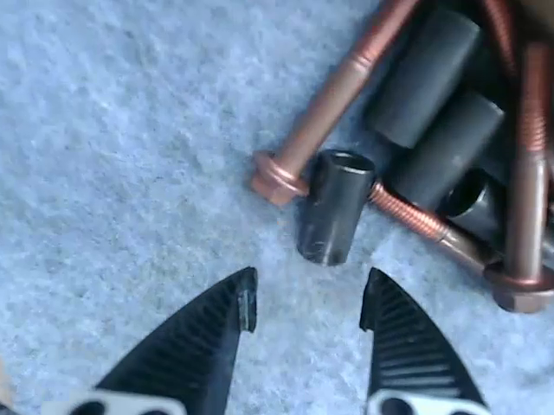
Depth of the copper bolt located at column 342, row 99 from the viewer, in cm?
Looks like 11.2 cm.
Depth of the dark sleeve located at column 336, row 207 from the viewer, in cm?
Looks like 12.0 cm.
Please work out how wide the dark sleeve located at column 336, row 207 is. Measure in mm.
It's about 18 mm across.
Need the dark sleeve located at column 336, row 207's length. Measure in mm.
Roughly 37 mm.
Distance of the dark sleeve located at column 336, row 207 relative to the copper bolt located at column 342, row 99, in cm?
Best guess: 3.2 cm.
